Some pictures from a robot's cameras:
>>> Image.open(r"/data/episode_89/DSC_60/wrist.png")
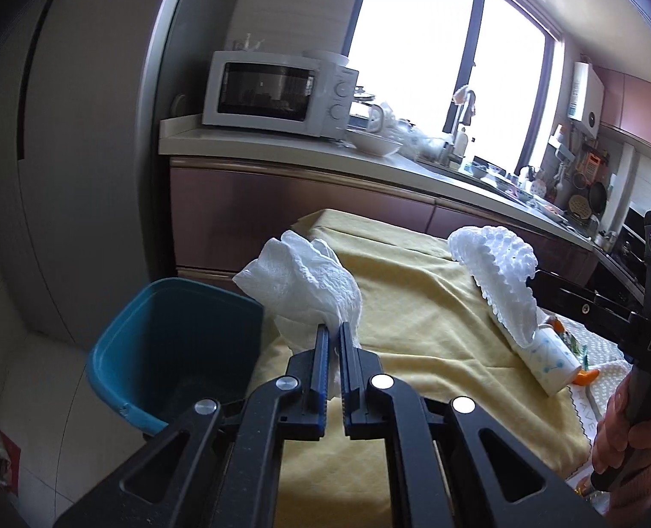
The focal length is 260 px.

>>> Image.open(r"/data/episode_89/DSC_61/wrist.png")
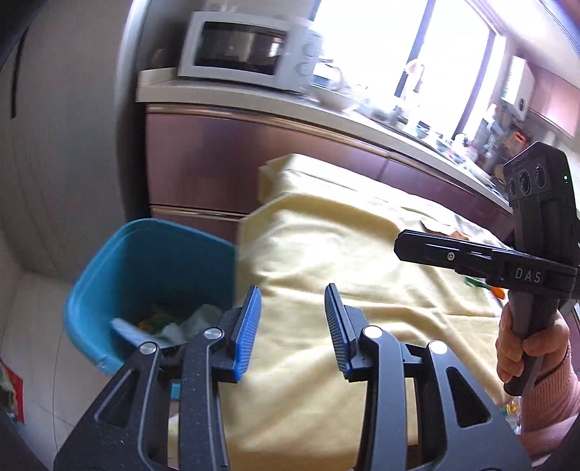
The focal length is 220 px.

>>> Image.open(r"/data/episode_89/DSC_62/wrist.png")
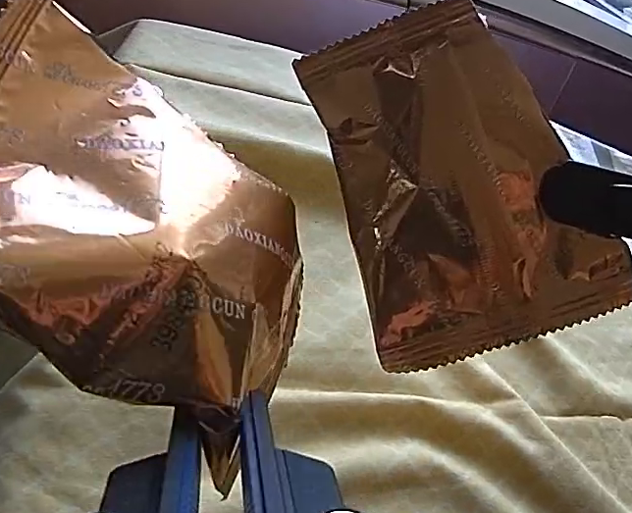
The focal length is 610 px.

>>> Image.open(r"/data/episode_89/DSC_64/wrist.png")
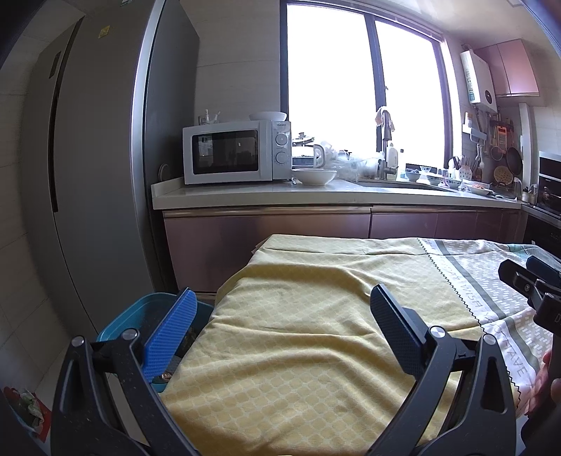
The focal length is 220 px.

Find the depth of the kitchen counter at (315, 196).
27 inches

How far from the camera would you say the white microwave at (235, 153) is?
32 inches

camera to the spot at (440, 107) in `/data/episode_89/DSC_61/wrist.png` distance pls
47 inches

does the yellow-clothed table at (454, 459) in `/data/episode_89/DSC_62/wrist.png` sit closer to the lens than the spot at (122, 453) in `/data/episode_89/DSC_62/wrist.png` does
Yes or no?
No

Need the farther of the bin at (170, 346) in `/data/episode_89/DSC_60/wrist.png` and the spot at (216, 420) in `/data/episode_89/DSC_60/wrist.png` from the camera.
The bin at (170, 346) in `/data/episode_89/DSC_60/wrist.png`

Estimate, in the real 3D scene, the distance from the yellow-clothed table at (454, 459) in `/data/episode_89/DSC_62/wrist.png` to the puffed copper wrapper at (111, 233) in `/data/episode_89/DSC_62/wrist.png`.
7 inches

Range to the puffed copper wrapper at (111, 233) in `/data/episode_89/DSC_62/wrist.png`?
4 inches

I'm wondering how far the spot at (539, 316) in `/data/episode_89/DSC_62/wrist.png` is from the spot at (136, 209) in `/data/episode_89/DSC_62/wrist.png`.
5 inches

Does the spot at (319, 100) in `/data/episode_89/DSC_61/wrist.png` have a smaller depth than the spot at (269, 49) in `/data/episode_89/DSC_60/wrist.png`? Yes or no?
Yes

